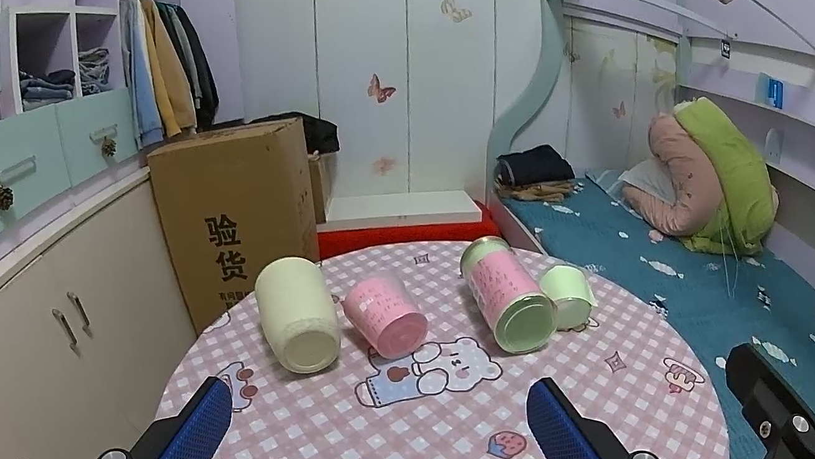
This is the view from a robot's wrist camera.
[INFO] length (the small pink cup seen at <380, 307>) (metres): 0.09
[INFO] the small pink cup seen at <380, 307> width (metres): 0.06
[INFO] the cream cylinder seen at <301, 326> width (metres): 0.07
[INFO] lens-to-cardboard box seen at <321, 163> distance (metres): 1.47
